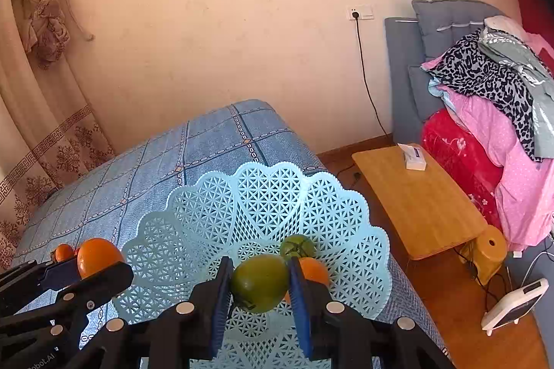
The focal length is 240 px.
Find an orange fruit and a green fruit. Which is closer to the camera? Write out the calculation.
Orange fruit: at (98, 254), depth ≈ 12.6 cm
Green fruit: at (259, 281), depth ≈ 10.4 cm
Compare the depths: 10.4 < 12.6
Closer to the camera: green fruit
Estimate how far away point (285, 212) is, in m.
0.238
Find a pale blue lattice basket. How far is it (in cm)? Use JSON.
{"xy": [240, 216], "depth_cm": 25.0}
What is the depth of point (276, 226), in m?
0.239
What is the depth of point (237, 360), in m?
0.144
